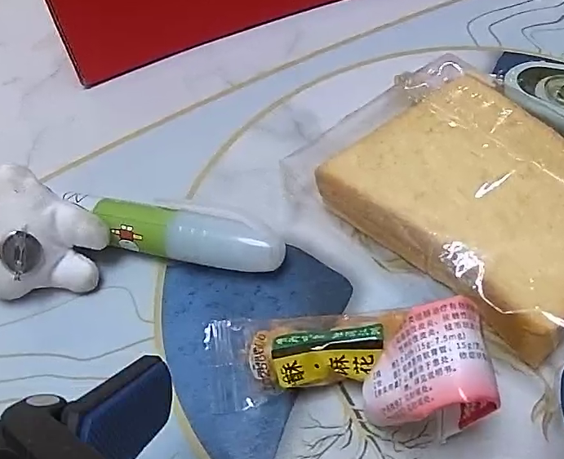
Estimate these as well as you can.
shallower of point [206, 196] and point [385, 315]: point [385, 315]
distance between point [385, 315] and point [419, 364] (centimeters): 3.9
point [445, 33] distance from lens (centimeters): 30.4
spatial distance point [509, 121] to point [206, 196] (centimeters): 12.9
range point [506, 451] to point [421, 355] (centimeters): 5.2
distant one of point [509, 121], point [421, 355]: point [509, 121]
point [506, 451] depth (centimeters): 17.0
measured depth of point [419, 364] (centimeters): 15.1
